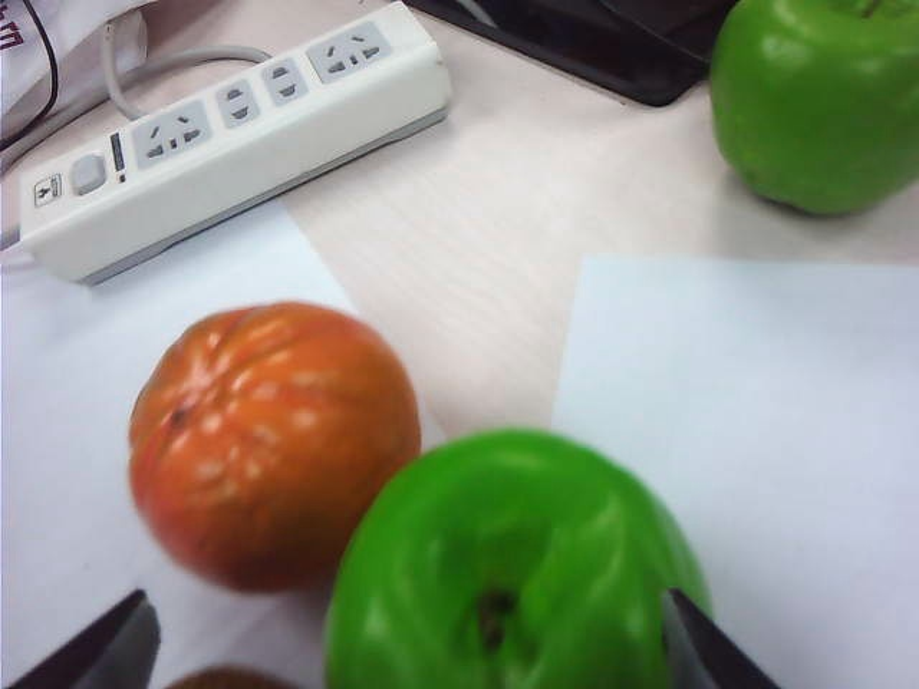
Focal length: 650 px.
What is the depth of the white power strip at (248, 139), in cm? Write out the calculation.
Actual span ≈ 19.5 cm
Endpoints: (23, 244), (439, 52)
Span in the image = √((439 − 23)² + (244 − 52)²) = 458 px
Depth = focal length × actual span / span in the image = 650 × 19.5 / 458 = 27.7 cm
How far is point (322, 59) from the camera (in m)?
0.300
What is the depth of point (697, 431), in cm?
20.0
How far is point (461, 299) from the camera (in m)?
0.250
